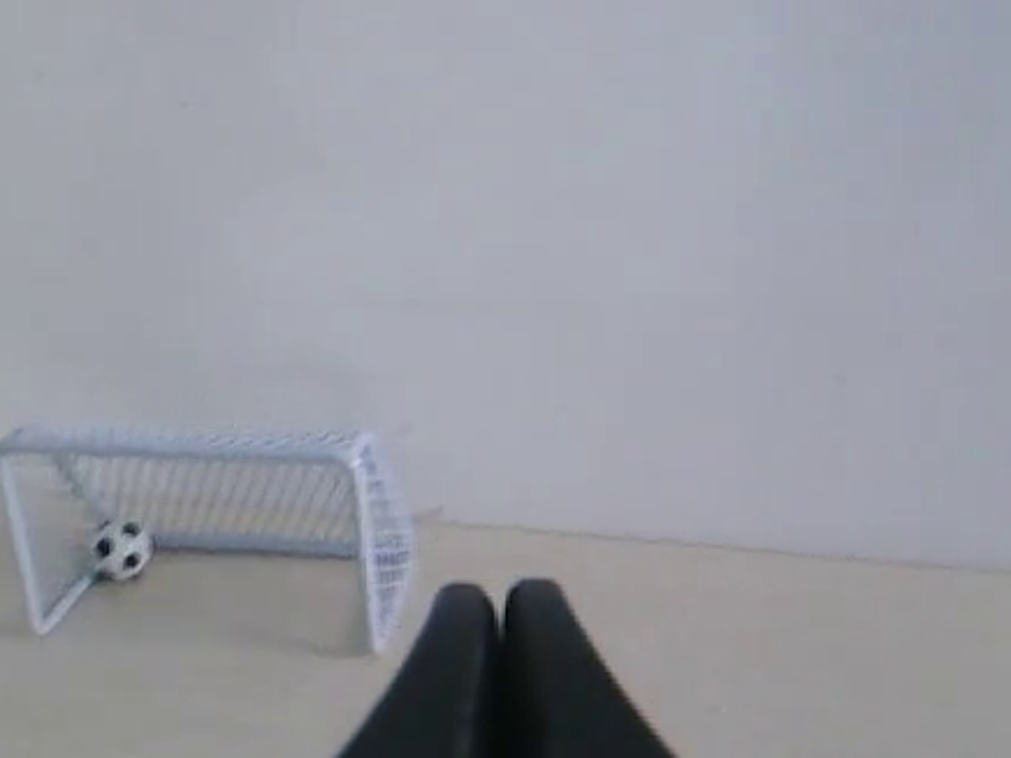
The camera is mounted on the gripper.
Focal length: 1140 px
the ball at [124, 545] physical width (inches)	1.4
